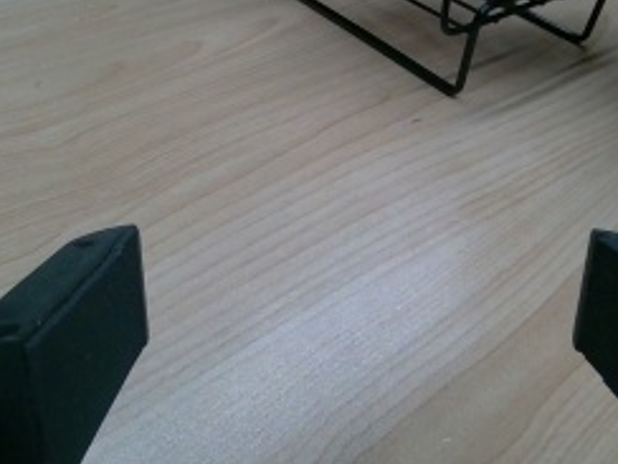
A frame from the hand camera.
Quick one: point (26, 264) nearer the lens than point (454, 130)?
Yes
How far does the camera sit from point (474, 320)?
Roughly 0.176 m from the viewpoint.
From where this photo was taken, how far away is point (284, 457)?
0.143 m or so.
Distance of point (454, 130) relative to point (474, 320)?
roughly 0.101 m
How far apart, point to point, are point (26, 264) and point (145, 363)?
The distance is about 0.057 m.
